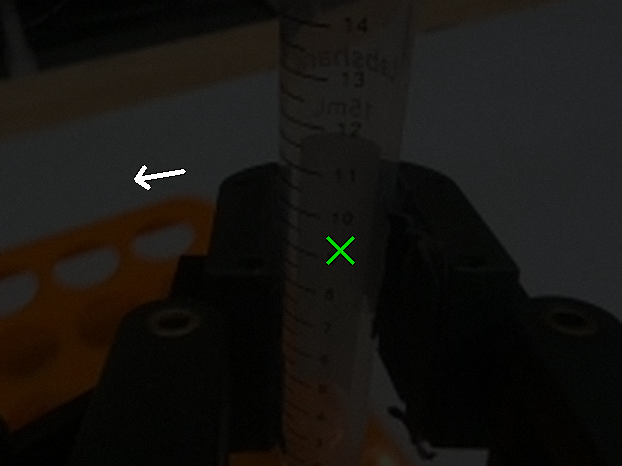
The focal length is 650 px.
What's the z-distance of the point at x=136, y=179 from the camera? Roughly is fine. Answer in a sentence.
The depth is 11 inches.
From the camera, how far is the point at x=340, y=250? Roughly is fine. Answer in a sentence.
The depth is 3 inches.
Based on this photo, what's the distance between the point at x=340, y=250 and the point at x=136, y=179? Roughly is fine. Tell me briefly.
9 inches or so.
